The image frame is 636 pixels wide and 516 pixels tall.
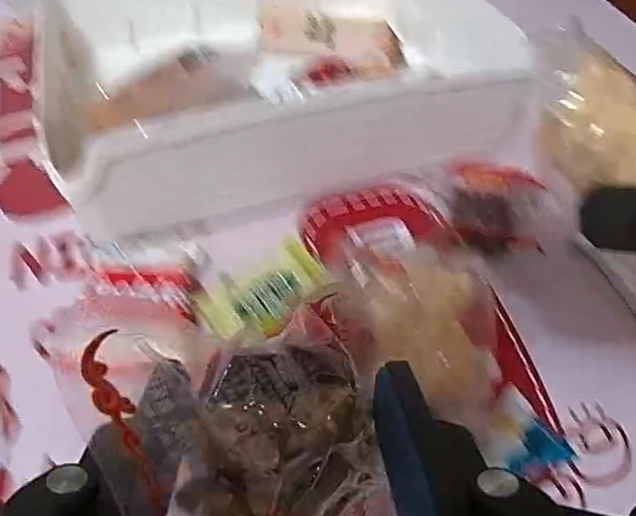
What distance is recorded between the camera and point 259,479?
0.099 metres

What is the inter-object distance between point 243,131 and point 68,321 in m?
0.141

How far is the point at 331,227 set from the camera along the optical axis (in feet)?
1.109

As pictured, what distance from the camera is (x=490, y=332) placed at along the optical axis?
0.268 meters

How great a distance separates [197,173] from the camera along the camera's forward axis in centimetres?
28.7

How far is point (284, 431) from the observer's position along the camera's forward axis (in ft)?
0.332

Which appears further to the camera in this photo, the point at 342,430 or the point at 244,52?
the point at 244,52

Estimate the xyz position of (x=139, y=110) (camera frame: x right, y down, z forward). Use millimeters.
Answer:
(-96, -80, 280)

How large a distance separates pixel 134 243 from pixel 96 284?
4.2 cm

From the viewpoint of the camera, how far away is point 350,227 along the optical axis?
33.9cm

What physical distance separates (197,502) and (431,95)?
0.874ft

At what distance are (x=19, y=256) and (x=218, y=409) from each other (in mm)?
262

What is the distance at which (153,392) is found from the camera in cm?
9.9

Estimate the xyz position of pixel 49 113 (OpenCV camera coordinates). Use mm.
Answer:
(-146, -79, 270)

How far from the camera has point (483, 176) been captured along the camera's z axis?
14.19 inches

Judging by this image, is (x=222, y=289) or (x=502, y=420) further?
(x=222, y=289)

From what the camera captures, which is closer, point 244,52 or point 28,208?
point 28,208
